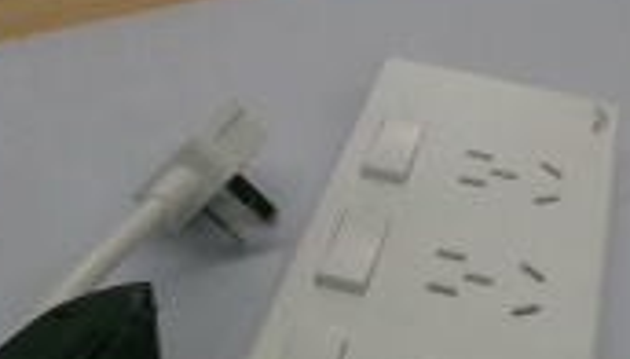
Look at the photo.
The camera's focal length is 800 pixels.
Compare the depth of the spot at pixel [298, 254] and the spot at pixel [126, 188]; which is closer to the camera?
the spot at pixel [298, 254]

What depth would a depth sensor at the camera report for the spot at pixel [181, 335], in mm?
233 millimetres

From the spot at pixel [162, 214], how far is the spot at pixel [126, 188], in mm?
61 millimetres

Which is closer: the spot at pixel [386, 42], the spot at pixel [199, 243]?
the spot at pixel [199, 243]

